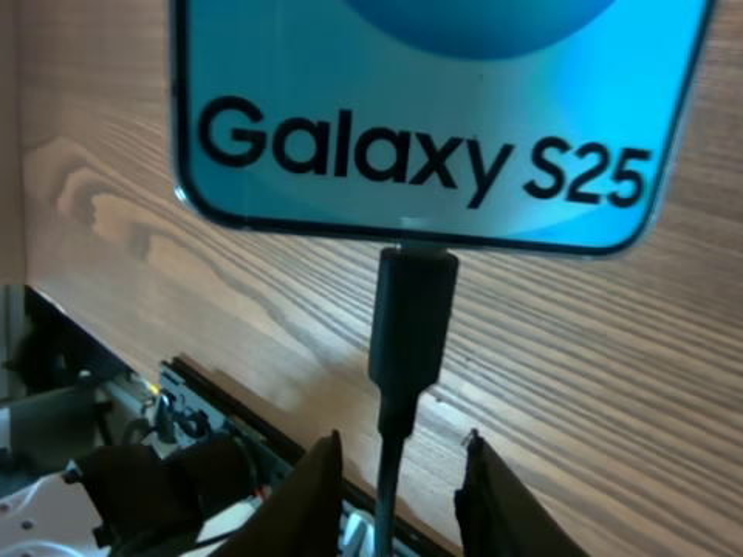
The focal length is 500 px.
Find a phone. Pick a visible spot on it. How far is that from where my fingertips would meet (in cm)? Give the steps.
Where the fingertips would meet: pixel (402, 461), depth: about 9.5 cm
Phone: pixel (448, 123), depth: about 6.7 cm
Ahead = object depth - fingertip depth = 6.7 - 9.5 = -2.8 cm
Right of the fingertips: about 0.6 cm
Down from the fingertips: about -5.5 cm
Distance = sqrt(ahead^2 + right^2 + down^2) = sqrt((-2.8)^2 + 0.6^2 + (-5.5)^2) = 6.2 cm
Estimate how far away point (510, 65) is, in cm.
6.5
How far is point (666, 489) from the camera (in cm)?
26.4
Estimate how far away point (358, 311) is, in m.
0.373
